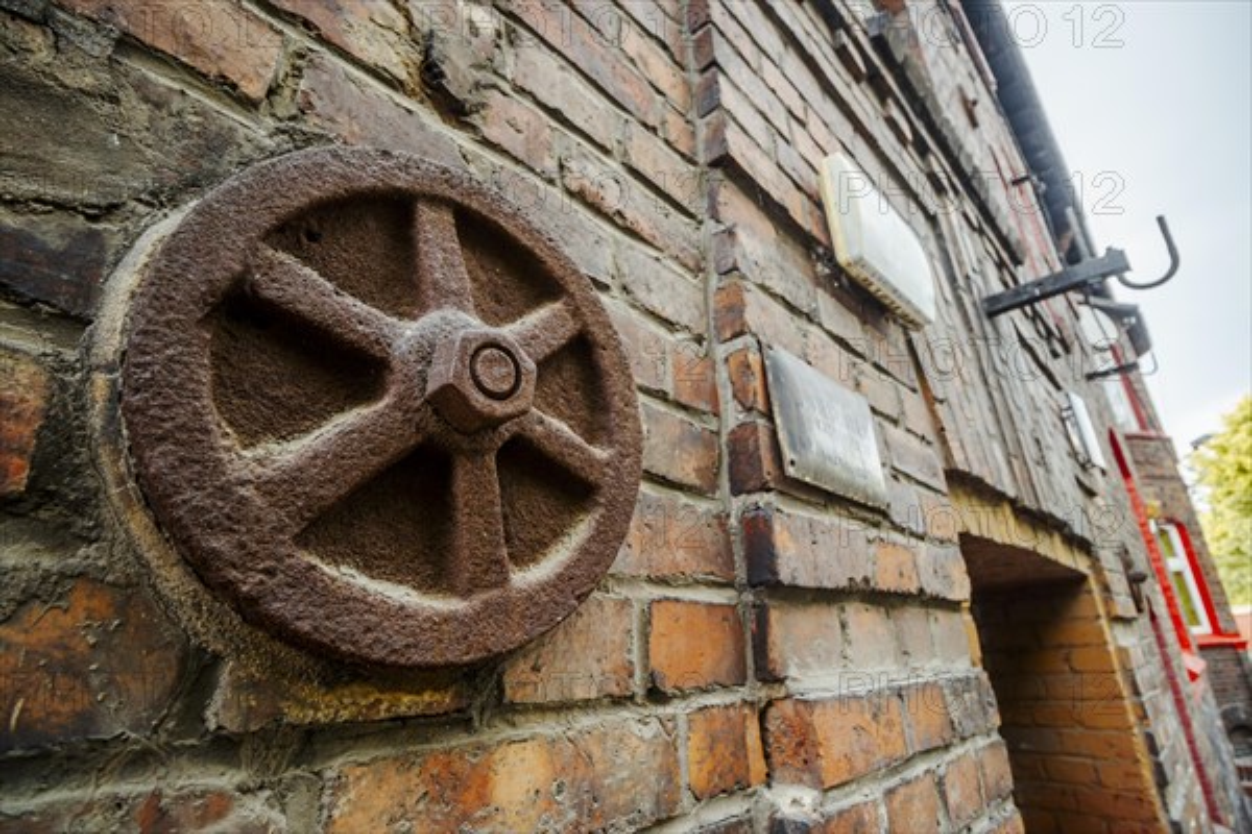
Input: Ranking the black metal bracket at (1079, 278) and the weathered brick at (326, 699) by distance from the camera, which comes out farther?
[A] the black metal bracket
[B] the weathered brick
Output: [A]
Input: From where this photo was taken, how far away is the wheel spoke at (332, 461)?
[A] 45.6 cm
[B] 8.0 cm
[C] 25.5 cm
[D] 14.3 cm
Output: [A]
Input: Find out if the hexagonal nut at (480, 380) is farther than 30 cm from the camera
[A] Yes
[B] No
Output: [A]
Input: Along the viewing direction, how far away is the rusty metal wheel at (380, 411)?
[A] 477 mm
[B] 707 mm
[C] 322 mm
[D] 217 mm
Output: [A]
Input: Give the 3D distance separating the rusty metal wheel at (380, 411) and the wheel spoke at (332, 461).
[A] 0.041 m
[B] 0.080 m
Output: [A]
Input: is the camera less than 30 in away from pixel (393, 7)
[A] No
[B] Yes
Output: [B]
